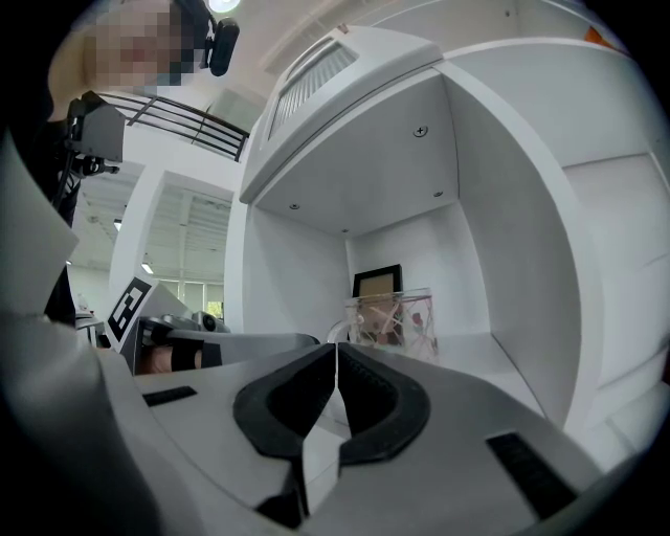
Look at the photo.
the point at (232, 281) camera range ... 42 inches
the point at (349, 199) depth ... 9 inches
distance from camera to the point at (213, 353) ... 3 inches
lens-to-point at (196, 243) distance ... 99 inches
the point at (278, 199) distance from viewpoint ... 8 inches
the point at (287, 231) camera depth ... 10 inches
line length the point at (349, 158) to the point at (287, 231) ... 6 inches
